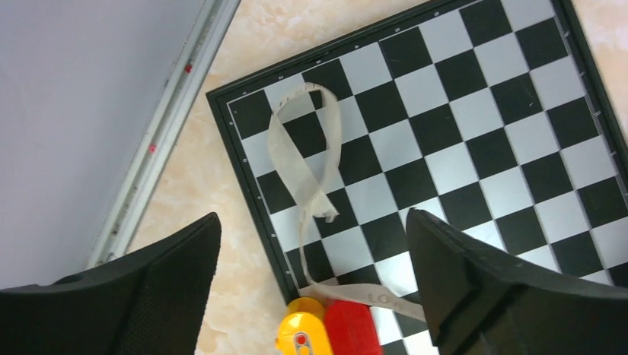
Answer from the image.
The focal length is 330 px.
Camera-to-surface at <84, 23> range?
24.2 centimeters

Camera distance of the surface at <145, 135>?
36.7 centimeters

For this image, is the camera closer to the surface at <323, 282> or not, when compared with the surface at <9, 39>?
No

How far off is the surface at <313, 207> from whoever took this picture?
28.7 centimeters

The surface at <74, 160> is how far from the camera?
29.5 centimeters

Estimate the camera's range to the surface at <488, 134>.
27.3 centimeters

